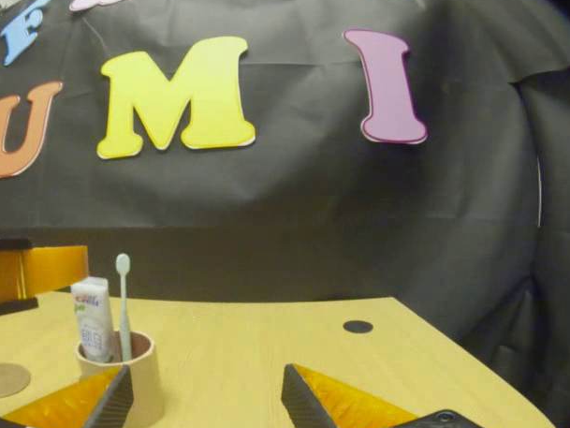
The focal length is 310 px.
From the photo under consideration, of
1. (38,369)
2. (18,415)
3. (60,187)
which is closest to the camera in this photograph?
(18,415)

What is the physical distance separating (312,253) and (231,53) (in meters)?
0.515

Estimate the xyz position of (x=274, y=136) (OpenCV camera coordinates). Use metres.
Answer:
(-0.014, -0.171, 0.569)

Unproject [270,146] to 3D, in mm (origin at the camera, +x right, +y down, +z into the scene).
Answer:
(-24, -148, 570)

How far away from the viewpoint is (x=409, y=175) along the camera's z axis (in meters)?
0.575

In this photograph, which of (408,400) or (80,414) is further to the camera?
(408,400)

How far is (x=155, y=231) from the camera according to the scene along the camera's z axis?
1.864ft

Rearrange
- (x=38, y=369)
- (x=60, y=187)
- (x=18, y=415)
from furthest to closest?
(x=60, y=187) > (x=38, y=369) > (x=18, y=415)

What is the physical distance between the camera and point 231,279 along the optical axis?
59.5 centimetres

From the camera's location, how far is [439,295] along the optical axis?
1.956 feet

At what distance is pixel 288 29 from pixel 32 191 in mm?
757

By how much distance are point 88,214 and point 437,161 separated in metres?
0.759

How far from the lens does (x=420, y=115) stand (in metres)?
0.556

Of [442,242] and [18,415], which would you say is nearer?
[18,415]

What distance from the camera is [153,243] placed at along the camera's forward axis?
57.0 centimetres

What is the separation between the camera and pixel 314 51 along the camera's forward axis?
0.570 meters

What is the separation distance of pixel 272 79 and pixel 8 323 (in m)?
0.767

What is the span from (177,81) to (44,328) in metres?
0.628

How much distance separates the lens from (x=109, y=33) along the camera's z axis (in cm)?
57.0

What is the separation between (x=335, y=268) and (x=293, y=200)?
0.589 feet

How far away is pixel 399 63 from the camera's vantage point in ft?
1.796

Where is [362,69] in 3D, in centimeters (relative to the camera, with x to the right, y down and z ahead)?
(18.3, -34.3, 55.4)

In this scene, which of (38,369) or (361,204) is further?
(361,204)
